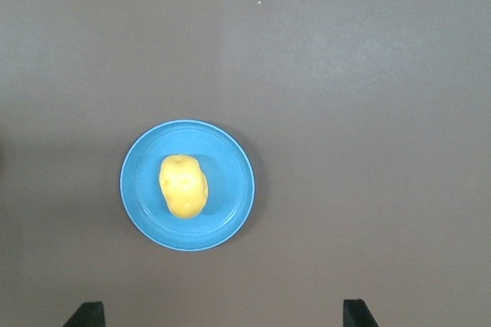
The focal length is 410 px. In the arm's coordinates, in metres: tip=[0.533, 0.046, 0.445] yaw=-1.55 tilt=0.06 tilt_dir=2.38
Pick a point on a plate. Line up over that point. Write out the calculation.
Plate: pixel (219, 154)
Going straight down, the gripper lands at: (254, 152)
Gap right in the picture ~ -0.051 m
Gap up in the picture ~ -0.001 m
Picture right, in the arm's axes = (cos(yaw), sin(yaw)) = (cos(-1.55), sin(-1.55)) = (0.021, -1.000)
Picture up, in the arm's axes = (-sin(yaw), cos(yaw)) = (1.000, 0.021)
Move = gap right * picture right + gap up * picture up = -0.051 * (0.021, -1.000) + (-0.001) * (1.000, 0.021) = (-0.002, 0.051) m
Goal = tip + move = (0.533, 0.046) + (-0.002, 0.051) = (0.531, 0.097) m
Length of the move = sqrt((-0.002)**2 + 0.051**2) = 0.051 m
Lined up before moving (within 0.02 m)? 0.051 >= 0.02, so no
